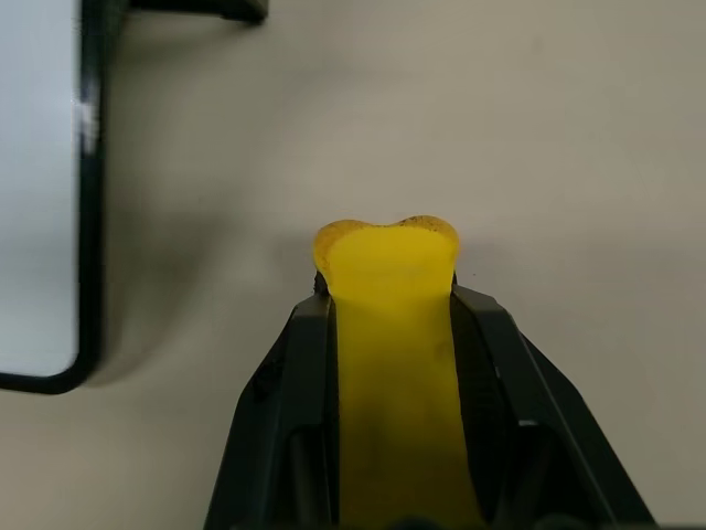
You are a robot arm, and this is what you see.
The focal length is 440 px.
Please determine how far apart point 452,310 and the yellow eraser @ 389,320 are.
1.3cm
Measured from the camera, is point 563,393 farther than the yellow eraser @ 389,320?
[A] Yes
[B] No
B
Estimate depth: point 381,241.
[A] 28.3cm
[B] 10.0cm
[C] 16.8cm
B
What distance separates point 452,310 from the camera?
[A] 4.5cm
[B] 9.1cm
B
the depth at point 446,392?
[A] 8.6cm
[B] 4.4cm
A
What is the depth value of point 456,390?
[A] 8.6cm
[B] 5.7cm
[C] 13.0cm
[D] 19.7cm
A
